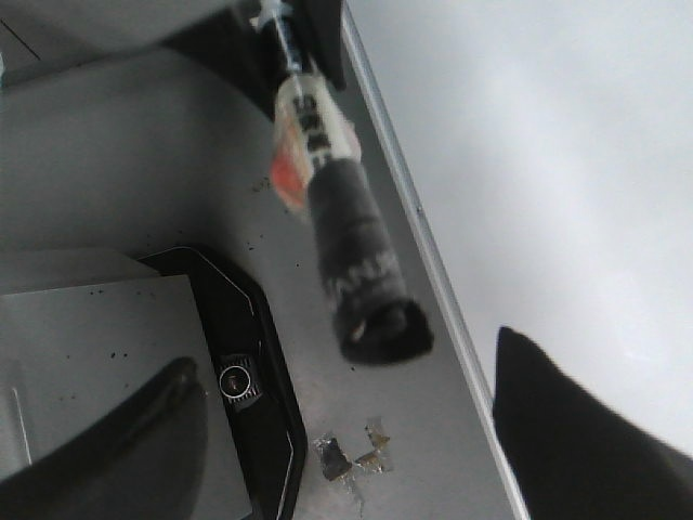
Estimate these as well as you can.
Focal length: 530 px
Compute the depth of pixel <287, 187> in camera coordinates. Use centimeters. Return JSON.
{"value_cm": 17.5}
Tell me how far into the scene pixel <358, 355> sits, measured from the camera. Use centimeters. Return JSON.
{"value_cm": 13.8}
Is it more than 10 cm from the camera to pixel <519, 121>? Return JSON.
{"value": true}
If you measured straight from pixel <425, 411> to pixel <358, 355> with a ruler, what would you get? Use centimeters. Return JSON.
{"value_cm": 96.7}
